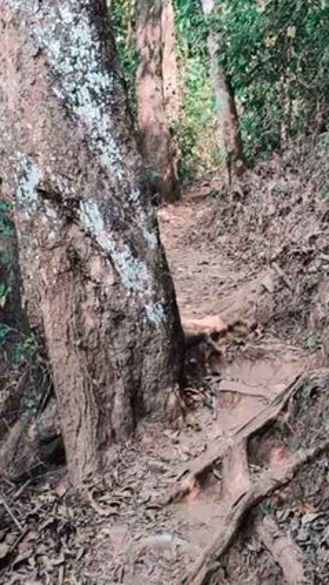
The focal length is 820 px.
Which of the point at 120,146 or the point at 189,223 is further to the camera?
the point at 189,223

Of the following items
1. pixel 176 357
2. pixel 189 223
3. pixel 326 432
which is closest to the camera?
pixel 326 432

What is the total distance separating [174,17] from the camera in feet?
36.1

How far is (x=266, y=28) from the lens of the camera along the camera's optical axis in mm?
7680

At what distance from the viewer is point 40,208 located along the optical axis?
169 inches

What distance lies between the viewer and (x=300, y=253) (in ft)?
19.4

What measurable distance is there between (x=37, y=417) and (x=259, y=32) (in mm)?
4699

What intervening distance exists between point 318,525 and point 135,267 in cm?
164

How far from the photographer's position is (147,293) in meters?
4.54

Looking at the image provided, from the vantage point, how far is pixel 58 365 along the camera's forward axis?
450cm

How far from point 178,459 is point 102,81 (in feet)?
6.71

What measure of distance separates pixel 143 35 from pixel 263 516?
8.06 metres

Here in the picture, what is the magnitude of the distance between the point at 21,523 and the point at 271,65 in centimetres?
528

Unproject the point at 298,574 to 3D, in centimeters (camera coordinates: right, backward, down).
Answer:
(54, -338, 113)

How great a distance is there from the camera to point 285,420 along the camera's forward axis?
4.34 metres

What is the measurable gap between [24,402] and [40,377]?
166 millimetres

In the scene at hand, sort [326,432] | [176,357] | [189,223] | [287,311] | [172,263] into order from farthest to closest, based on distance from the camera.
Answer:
1. [189,223]
2. [172,263]
3. [287,311]
4. [176,357]
5. [326,432]

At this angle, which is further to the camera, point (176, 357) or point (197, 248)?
point (197, 248)

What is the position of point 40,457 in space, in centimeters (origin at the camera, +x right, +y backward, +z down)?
(-69, -473, 91)

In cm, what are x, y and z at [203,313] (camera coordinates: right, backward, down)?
(27, -579, 14)

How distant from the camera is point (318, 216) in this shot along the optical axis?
6.13 m

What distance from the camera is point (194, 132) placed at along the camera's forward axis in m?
11.7

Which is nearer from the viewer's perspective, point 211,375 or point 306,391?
point 306,391
